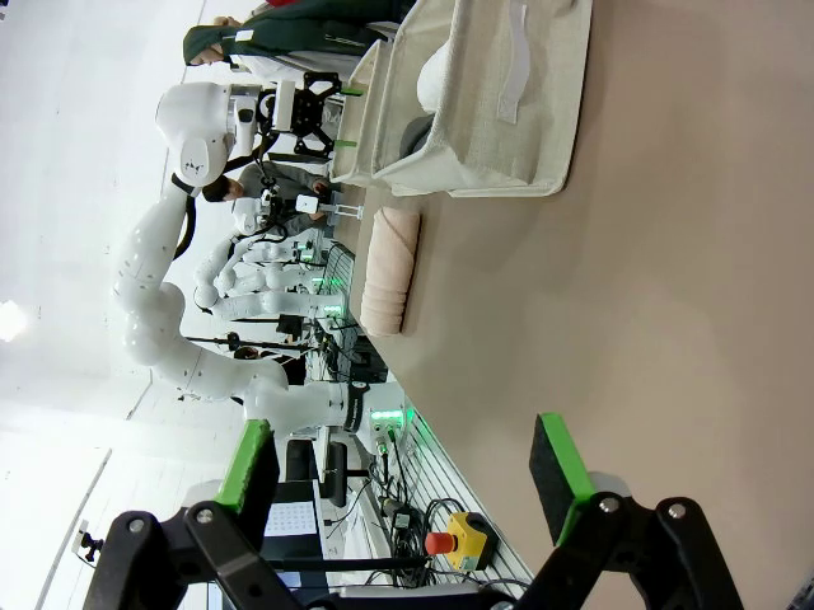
camera to the pale pink towel at 388,272 distance pls
Give it in cm.
73.9
Before I do anything, I need to know how wide the pale pink towel at 388,272 is. Give it in cm.
7.5
what length is the pale pink towel at 388,272
Give it in cm.
21.1
